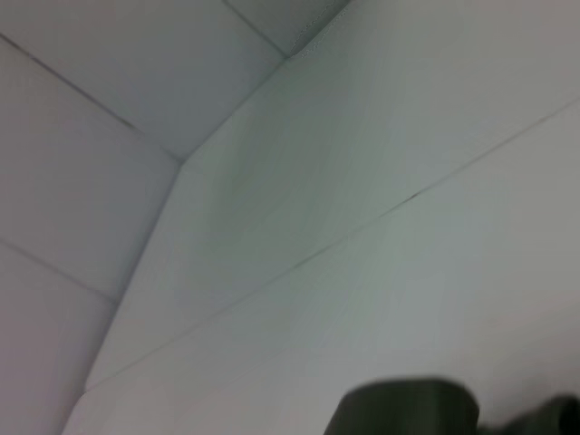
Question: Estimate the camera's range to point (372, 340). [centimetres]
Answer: 39.2 centimetres

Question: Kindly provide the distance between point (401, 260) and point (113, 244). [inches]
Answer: 31.5 inches

